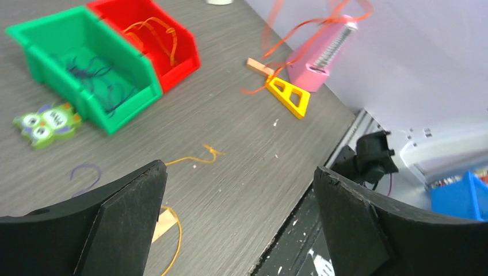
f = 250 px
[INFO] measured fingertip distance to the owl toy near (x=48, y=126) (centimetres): 34.3
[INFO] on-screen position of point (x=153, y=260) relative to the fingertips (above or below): below
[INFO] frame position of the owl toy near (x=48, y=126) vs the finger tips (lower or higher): higher
